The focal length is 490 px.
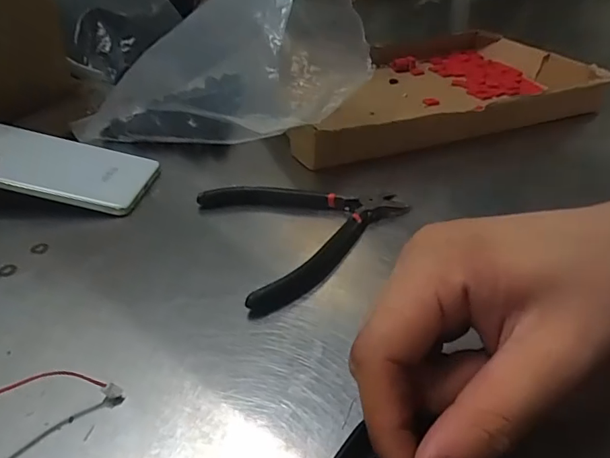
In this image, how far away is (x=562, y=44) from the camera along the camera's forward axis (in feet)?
3.356

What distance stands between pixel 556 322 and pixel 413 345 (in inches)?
1.77

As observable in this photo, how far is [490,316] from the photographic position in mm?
161

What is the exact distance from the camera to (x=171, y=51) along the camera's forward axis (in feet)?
1.378

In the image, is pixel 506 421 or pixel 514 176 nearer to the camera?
pixel 506 421

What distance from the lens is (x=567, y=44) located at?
1022 mm

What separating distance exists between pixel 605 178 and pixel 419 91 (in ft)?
0.689

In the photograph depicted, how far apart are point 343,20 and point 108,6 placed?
0.345 m

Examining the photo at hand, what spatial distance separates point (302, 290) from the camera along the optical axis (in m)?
0.284

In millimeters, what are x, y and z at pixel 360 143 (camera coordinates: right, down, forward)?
(46, -71, 403)

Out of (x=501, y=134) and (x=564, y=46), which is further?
(x=564, y=46)

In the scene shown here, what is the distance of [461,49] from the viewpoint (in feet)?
2.109

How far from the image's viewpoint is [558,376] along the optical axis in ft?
0.486

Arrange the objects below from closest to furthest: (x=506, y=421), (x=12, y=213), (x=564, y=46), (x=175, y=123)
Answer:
(x=506, y=421) < (x=12, y=213) < (x=175, y=123) < (x=564, y=46)

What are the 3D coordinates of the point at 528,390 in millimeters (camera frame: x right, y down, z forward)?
(69, 49, 149)

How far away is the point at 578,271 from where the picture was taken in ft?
0.512

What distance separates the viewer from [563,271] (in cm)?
15.7

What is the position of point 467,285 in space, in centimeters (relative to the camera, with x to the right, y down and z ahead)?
(5.3, 1.9, 15.9)

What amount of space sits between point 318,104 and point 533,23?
0.832m

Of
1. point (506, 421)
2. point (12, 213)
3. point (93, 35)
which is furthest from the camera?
point (93, 35)

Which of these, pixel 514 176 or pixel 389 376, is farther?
pixel 514 176

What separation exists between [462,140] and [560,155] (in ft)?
0.276
